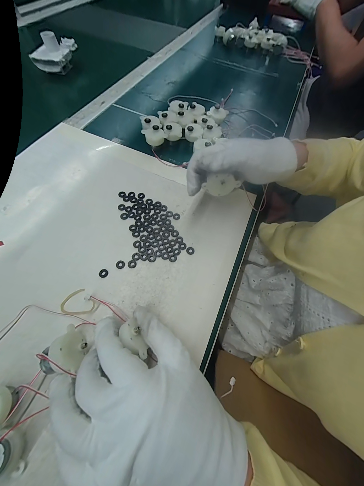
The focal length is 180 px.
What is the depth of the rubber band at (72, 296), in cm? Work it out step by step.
Edges: (60, 305), (95, 305)
Actual size ≈ 3.9 cm
Size in pixels = 95 − 60 = 35 px
Depth = focal length × actual size / size in pixels = 180 × 3.9 / 35 = 20.1 cm
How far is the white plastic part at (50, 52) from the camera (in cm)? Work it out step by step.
Edges: (29, 54), (70, 68)
Actual size ≈ 9.9 cm
Size in pixels = √((70 − 29)² + (68 − 54)²) = 43 px
Depth = focal length × actual size / size in pixels = 180 × 9.9 / 43 = 41.4 cm
